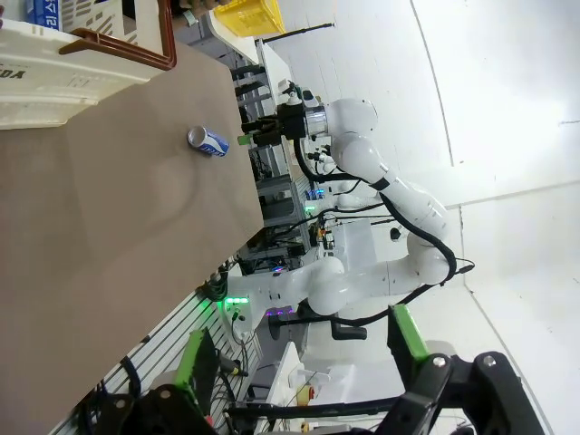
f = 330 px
**Question:** How wide does the hand have to open to take the blue can at pixel x=208, y=141?
**Answer:** 2.2 in

**Question:** Which is nearer to us in this shot, the blue can at pixel x=208, y=141 or the basket at pixel x=54, y=64?
**Answer:** the basket

**Question:** Quick check: how far is the basket at pixel x=54, y=64 from the blue can at pixel x=208, y=141?
**Answer:** 21.7 in

